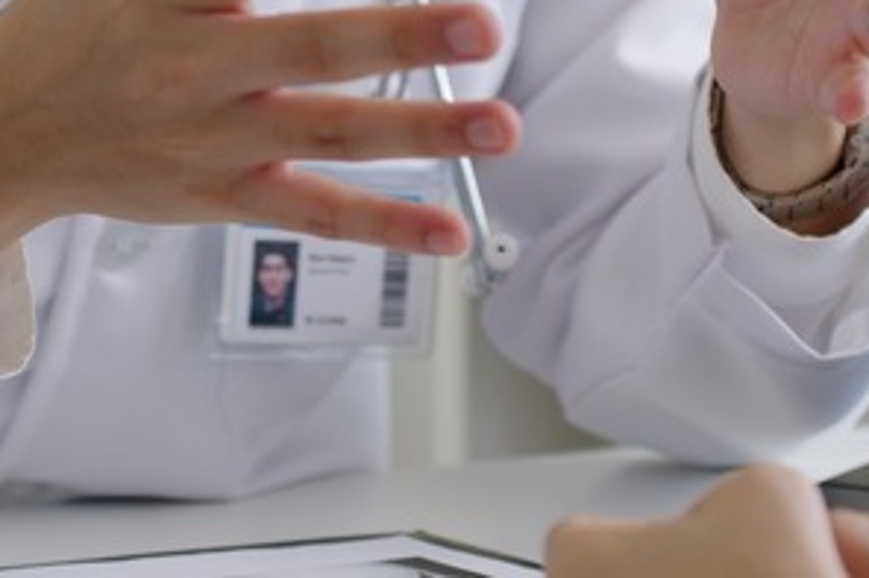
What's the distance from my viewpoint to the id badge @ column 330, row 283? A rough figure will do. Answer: 1.7 m
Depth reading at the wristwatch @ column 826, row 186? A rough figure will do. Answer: 1.7 m
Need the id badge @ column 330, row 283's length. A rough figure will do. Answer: 0.1 m
